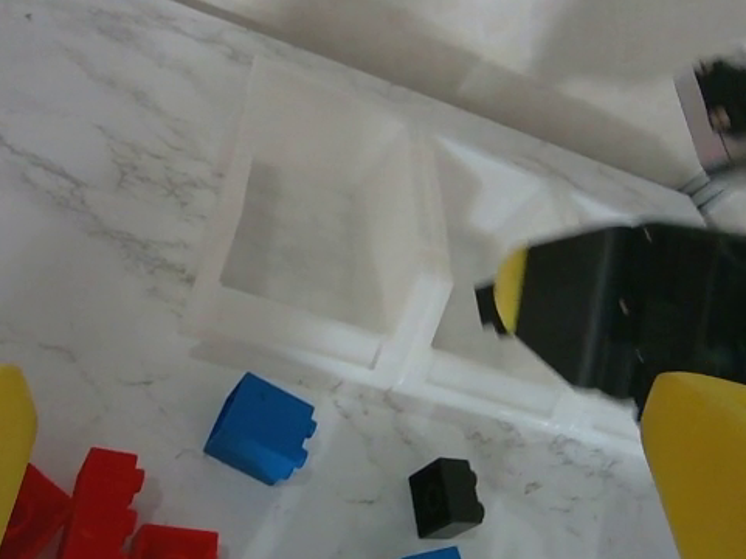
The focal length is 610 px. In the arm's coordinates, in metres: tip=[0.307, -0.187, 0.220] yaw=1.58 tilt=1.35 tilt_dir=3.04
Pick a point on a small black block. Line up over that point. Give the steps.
Small black block: at (444, 496)
Spot straight below the gripper: below the image
Gap right in the image ≈ 0.152 m
Gap up in the image ≈ 0.074 m
Image right, in the arm's axes = (cos(yaw), sin(yaw)) = (cos(1.58), sin(1.58)) = (-0.009, 1.000)
Image up, in the arm's axes = (-sin(yaw), cos(yaw)) = (-1.000, -0.009)
Move = gap right · image right + gap up · image up = 0.152 · (-0.009, 1.000) + 0.074 · (-1.000, -0.009) = (-0.075, 0.151) m
Goal = tip + move = (0.307, -0.187) + (-0.075, 0.151) = (0.232, -0.036) m
Distance to move = √((-0.075)² + 0.151²) = 0.169 m
Lined up already (within 0.02 m)? 0.169 ≥ 0.02, so no
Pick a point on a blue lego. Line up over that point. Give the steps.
Blue lego: at (258, 429)
Spot straight below the gripper: below the image
Gap right in the image ≈ 0.049 m
Gap up in the image ≈ 0.084 m
Image right, in the arm's axes = (cos(yaw), sin(yaw)) = (cos(1.58), sin(1.58)) = (-0.009, 1.000)
Image up, in the arm's axes = (-sin(yaw), cos(yaw)) = (-1.000, -0.009)
Move = gap right · image right + gap up · image up = 0.049 · (-0.009, 1.000) + 0.084 · (-1.000, -0.009) = (-0.084, 0.048) m
Goal = tip + move = (0.307, -0.187) + (-0.084, 0.048) = (0.223, -0.139) m
Distance to move = √((-0.084)² + 0.048²) = 0.097 m
Lined up already (within 0.02 m)? 0.097 ≥ 0.02, so no
